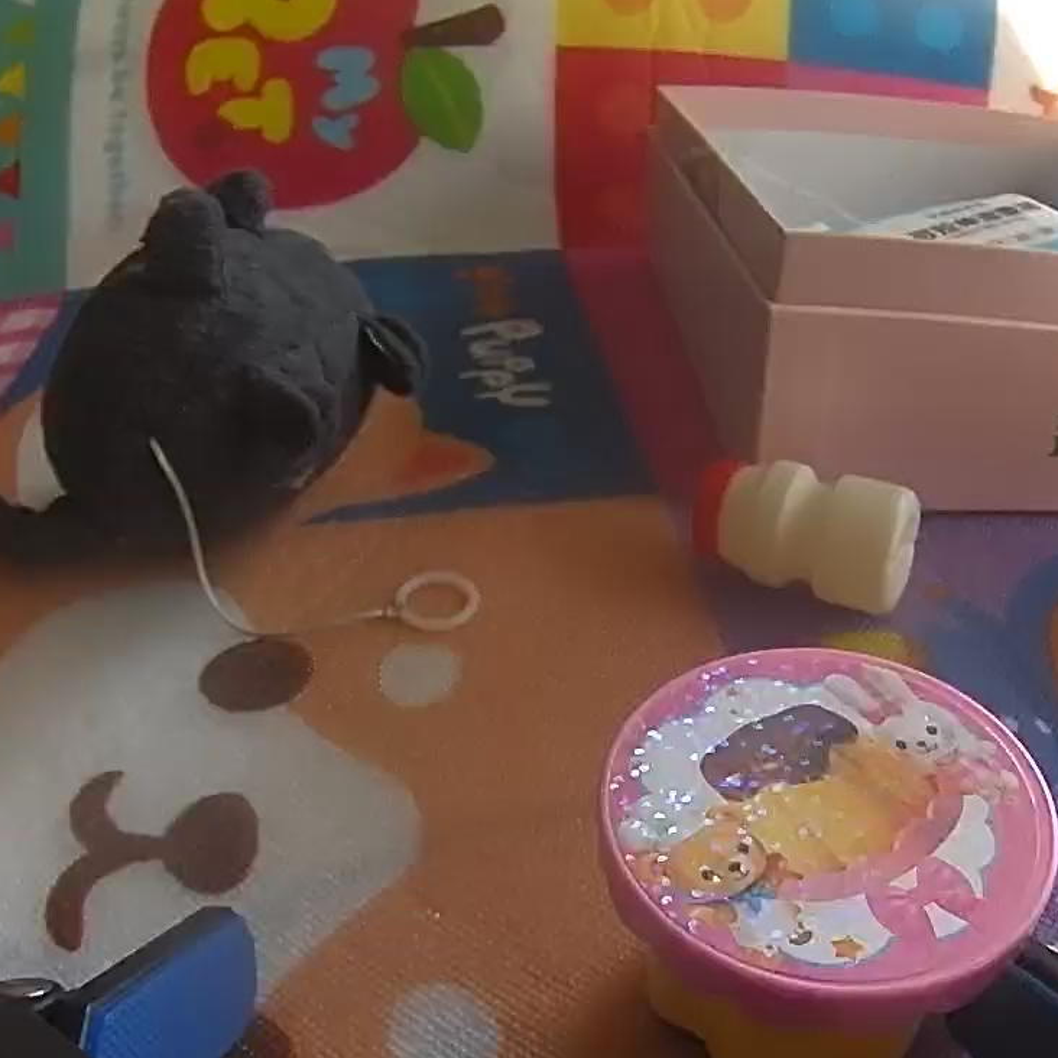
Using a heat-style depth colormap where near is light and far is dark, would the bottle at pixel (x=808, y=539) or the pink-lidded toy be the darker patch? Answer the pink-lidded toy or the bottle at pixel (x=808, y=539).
The bottle

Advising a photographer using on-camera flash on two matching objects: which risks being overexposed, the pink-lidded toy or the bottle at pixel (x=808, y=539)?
The pink-lidded toy

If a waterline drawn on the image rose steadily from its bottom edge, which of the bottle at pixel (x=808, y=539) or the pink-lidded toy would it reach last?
The bottle

